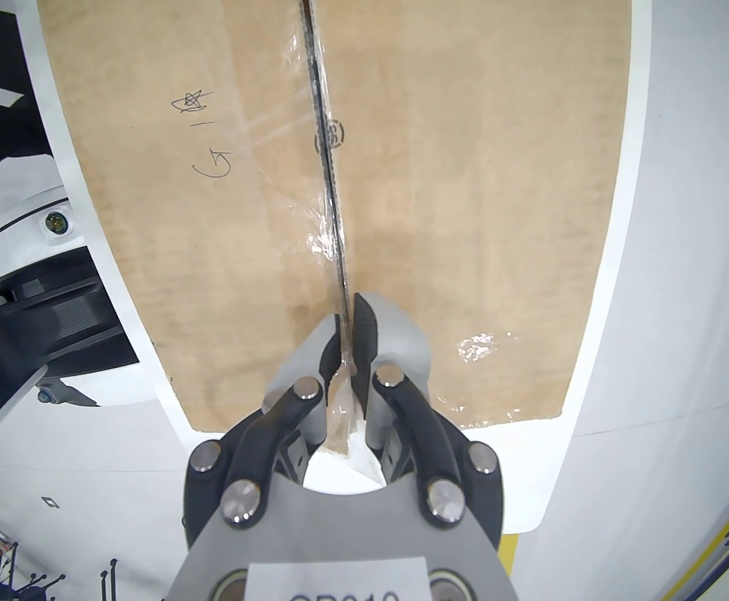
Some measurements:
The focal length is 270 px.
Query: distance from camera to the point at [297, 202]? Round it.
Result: 13 centimeters
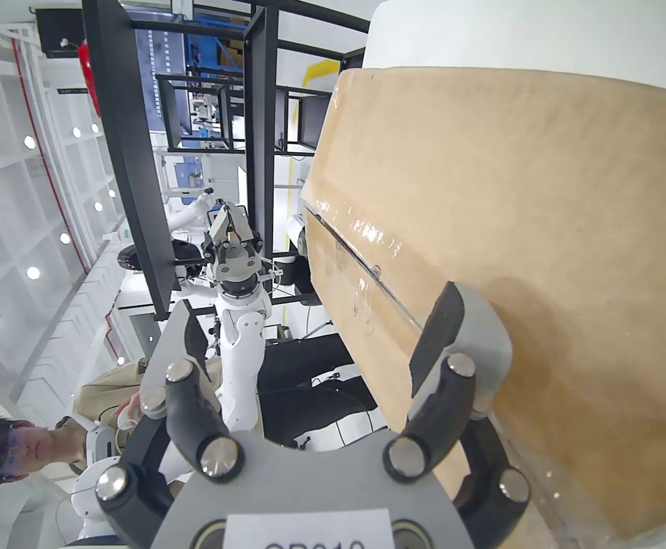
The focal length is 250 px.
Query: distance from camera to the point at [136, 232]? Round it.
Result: 63 centimeters
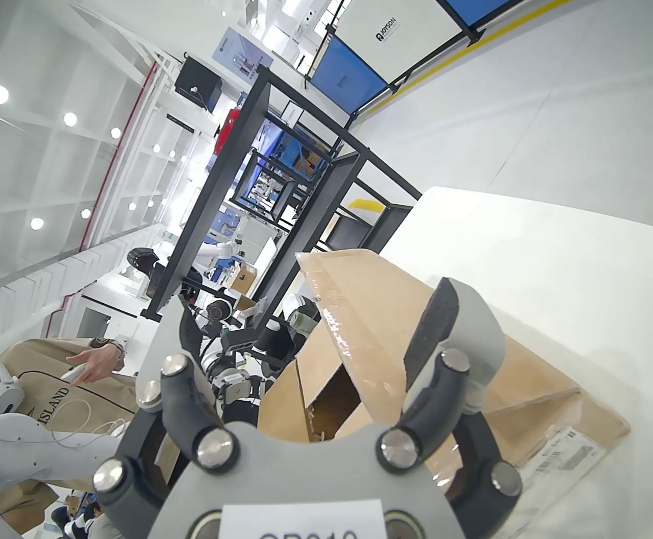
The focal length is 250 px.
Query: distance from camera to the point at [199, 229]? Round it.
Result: 81 centimeters
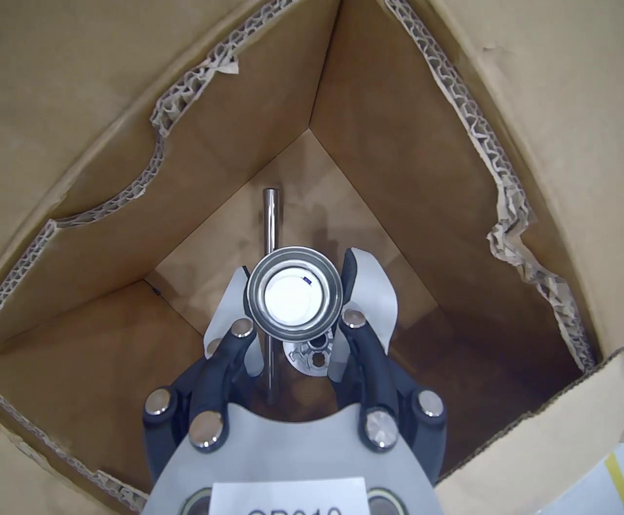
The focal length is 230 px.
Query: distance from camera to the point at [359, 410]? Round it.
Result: 6 centimeters
